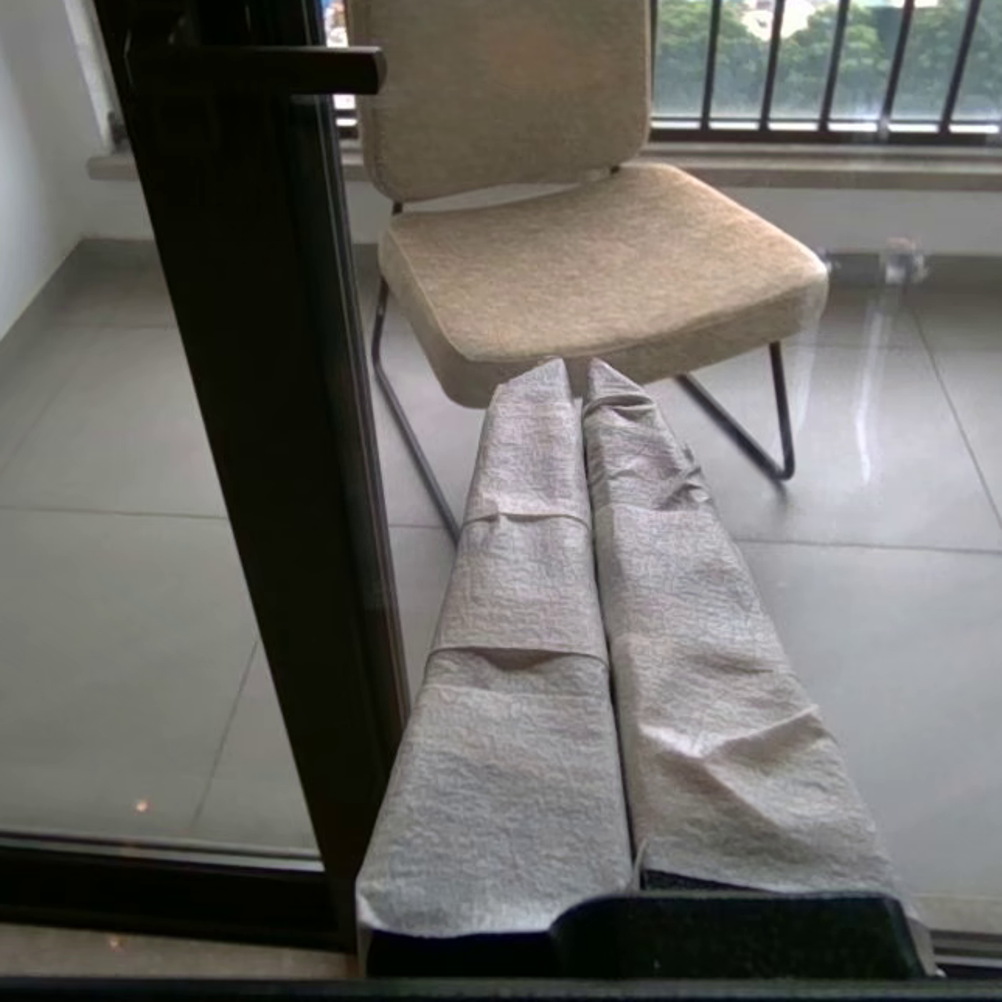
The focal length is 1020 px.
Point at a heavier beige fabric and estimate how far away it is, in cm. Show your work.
Location: (622, 269)
Endpoints: (412, 322), (794, 239)
Span in the image = sqrt((794 - 412)**2 + (322 - 239)**2) = 391 px
True span ~ 60.8 cm
Depth = focal length * true span / span in the image = 1020 * 60.8 / 391 = 158.6 cm
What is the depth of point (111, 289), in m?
2.20
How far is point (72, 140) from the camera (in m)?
2.12
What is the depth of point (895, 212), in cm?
205.0
